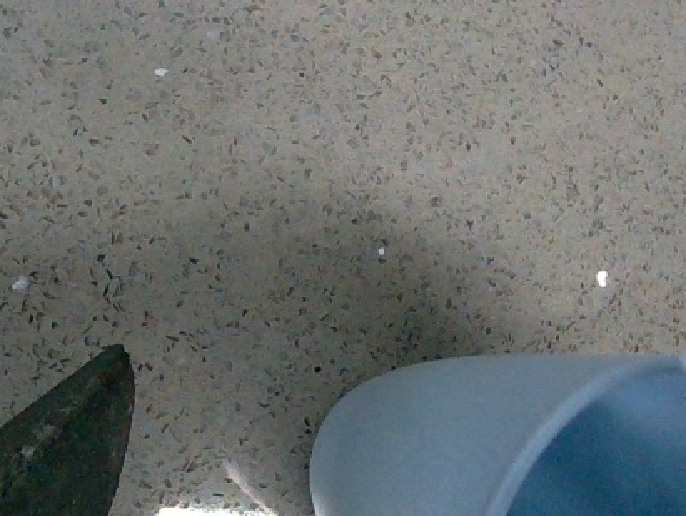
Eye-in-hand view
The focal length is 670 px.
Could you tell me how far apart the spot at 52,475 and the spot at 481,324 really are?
15.6 centimeters

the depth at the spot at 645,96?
25.1 centimeters

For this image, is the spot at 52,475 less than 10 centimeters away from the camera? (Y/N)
Y

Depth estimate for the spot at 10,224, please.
16.8 centimeters

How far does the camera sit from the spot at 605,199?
23.7 centimeters

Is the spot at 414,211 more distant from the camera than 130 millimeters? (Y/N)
Y

